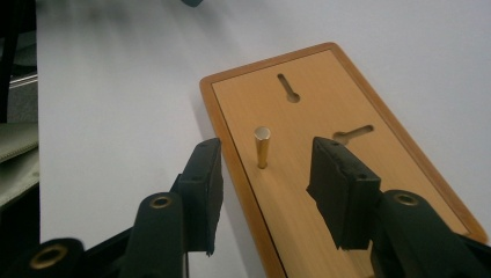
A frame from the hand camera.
Looking at this photo, is the point at (x=85, y=120) or the small brass peg seen at (x=262, y=149) farther from where the picture was taken? Answer: The point at (x=85, y=120)
Looking at this photo, is the board seen at (x=299, y=138) or the point at (x=230, y=49) farther from where the picture was taken? Answer: The point at (x=230, y=49)
Looking at this photo, is the point at (x=376, y=211) or the point at (x=177, y=89) farther from where the picture was taken? Answer: The point at (x=177, y=89)
